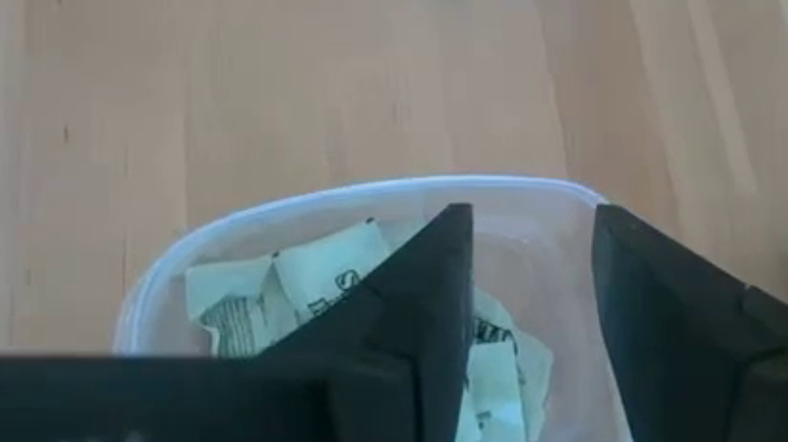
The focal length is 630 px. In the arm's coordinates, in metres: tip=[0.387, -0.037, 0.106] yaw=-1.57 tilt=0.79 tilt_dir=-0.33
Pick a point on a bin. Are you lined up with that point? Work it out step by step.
Bin: at (171, 282)
Spot straight below the gripper: (399, 313)
Error right in the picture ≈ -0.072 m
Error up in the picture ≈ 0.006 m
Picture right, in the arm's axes = (cos(yaw), sin(yaw)) = (cos(-1.57), sin(-1.57)) = (0.001, -1.000)
Picture up, in the arm's axes = (-sin(yaw), cos(yaw)) = (1.000, 0.001)
Move = error right · picture right + error up · picture up = -0.072 · (0.001, -1.000) + 0.006 · (1.000, 0.001) = (0.006, 0.072) m
Target = tip + move = (0.387, -0.037) + (0.006, 0.072) = (0.393, 0.035) m
Distance to move = √(0.006² + 0.072²) = 0.072 m
Lined up (within 0.02 m)? 0.072 ≥ 0.02, so no
